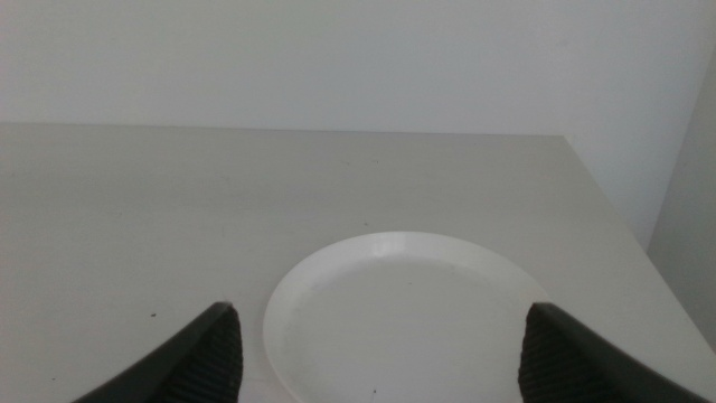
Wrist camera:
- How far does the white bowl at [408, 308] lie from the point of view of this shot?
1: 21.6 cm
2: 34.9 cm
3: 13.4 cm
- 2: 34.9 cm
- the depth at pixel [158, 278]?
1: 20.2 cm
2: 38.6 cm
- 2: 38.6 cm
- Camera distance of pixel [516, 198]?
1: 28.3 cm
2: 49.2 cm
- 2: 49.2 cm
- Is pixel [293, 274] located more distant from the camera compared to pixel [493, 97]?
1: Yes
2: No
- 2: No
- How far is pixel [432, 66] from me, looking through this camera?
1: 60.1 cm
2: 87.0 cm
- 1: 60.1 cm
